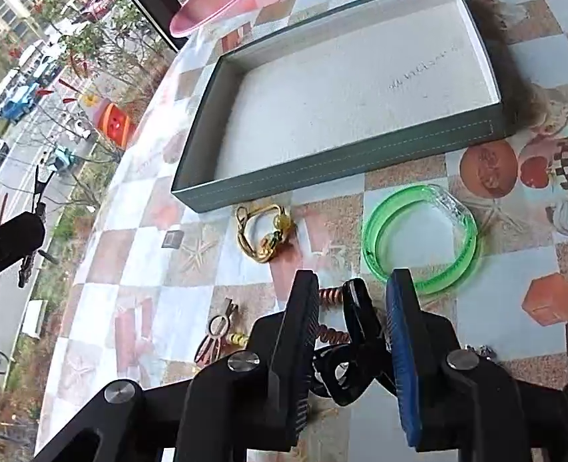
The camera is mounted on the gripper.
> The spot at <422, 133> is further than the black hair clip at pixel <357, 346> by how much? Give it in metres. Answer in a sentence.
Relative to the black hair clip at pixel <357, 346>, the spot at <422, 133> is further back by 0.140 m.
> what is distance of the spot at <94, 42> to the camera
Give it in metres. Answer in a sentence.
Looking through the camera, the spot at <94, 42> is about 1.019 m away.
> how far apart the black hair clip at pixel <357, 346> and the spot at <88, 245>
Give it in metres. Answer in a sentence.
Taking depth into account, the black hair clip at pixel <357, 346> and the spot at <88, 245> are 0.427 m apart.
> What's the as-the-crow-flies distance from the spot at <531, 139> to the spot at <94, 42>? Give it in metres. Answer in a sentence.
Between the spot at <531, 139> and the spot at <94, 42>, the distance is 1.174 m.
